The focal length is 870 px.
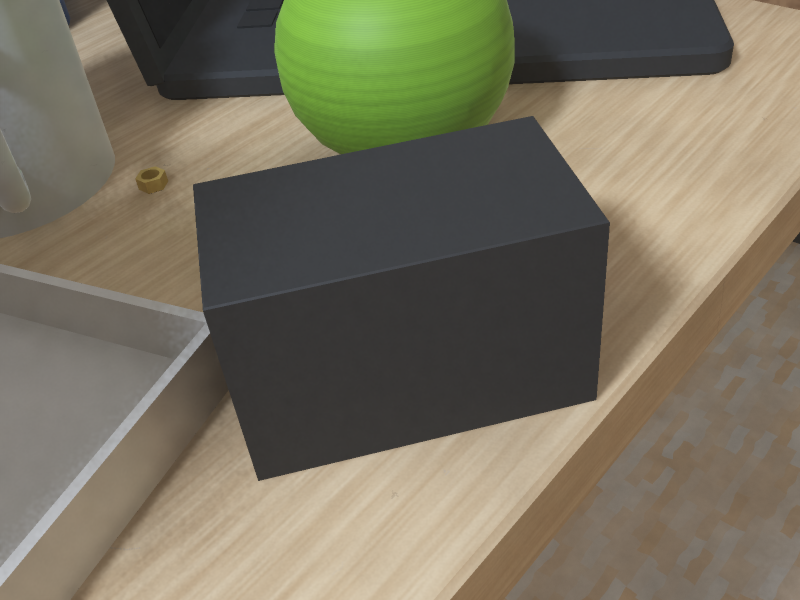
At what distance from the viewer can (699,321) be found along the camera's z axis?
0.256 meters

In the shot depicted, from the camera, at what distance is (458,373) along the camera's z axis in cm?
20.7

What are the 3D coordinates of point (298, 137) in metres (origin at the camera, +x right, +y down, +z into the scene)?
(-0.040, -0.063, 0.341)

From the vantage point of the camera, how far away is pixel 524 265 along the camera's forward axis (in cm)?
19.0

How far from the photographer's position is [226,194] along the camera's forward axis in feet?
0.688

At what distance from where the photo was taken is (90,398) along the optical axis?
0.783 ft

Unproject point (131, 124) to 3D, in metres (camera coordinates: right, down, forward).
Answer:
(-0.111, -0.073, 0.362)

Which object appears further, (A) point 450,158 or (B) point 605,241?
(A) point 450,158

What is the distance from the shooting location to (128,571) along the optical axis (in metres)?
0.199

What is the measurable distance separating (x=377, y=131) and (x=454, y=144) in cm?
6.8

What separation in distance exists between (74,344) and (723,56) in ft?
0.856

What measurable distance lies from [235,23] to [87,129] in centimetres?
11.4

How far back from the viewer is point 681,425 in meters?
1.263

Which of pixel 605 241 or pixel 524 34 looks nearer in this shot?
pixel 605 241

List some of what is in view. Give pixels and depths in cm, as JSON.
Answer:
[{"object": "block", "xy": [402, 293], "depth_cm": 18.7}]

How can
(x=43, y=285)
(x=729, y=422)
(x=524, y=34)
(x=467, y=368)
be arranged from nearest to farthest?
(x=467, y=368) < (x=43, y=285) < (x=524, y=34) < (x=729, y=422)

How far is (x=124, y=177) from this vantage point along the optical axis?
0.331 m

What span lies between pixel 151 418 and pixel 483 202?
9.4 centimetres
